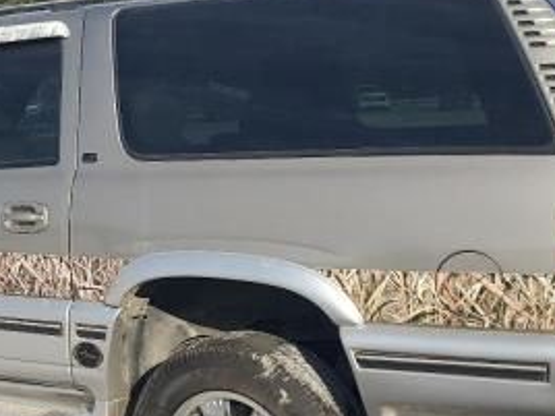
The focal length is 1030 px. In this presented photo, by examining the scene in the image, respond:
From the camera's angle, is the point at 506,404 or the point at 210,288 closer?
the point at 506,404

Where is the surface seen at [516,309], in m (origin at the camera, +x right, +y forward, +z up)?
(0.70, 3.14, -0.30)

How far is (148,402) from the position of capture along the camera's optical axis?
12.1 ft

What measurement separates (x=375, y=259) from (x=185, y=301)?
0.93 metres

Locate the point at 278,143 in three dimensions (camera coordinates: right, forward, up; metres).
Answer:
(0.00, 3.53, 0.22)

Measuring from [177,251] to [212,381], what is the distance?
473 millimetres

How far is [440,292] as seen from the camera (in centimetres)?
322

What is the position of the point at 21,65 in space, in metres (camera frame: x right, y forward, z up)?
(-1.05, 4.19, 0.59)

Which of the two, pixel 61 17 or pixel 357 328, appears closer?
pixel 357 328

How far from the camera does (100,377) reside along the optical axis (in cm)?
381

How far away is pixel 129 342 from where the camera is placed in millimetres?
3844

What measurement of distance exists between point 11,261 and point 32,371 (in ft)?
1.46

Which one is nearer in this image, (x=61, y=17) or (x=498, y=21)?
(x=498, y=21)

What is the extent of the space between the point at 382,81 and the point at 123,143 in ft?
3.29

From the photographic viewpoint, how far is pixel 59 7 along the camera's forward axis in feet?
13.9

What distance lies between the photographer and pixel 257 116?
3.60 meters

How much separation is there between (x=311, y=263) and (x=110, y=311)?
83 cm

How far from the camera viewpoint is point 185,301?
3931mm

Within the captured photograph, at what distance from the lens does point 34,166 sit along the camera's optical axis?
3.99 m

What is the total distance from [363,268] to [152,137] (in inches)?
38.4

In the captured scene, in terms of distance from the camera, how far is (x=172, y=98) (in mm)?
3793
